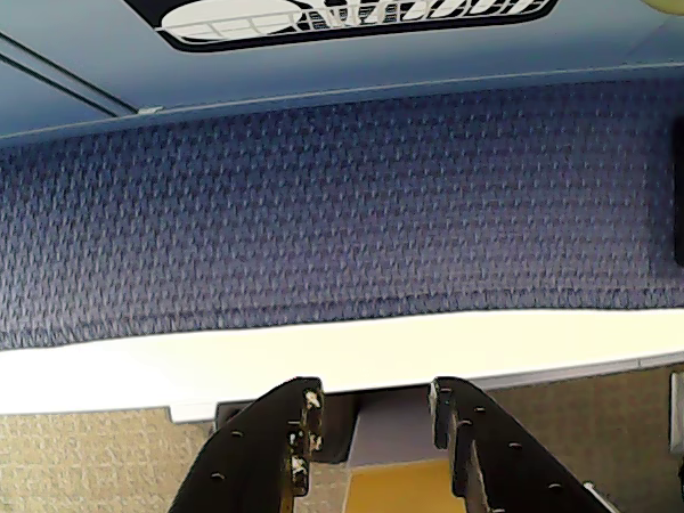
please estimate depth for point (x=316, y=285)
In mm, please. ~372 millimetres
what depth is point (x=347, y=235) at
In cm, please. ~36.9 centimetres
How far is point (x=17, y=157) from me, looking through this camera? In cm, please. ~37.7 centimetres
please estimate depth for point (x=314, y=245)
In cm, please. ~37.0 centimetres
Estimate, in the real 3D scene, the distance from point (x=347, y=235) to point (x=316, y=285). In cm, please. ~2.9 centimetres
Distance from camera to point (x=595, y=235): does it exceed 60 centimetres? nope
